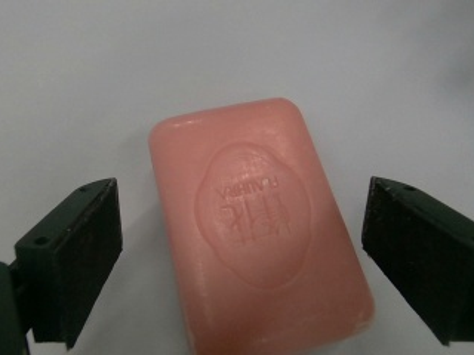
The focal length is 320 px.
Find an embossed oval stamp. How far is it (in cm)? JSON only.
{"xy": [254, 210], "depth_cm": 9.1}
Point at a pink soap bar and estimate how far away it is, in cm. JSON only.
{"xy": [277, 299], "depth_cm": 8.4}
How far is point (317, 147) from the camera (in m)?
0.129
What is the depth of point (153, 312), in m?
0.108
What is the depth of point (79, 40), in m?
0.149
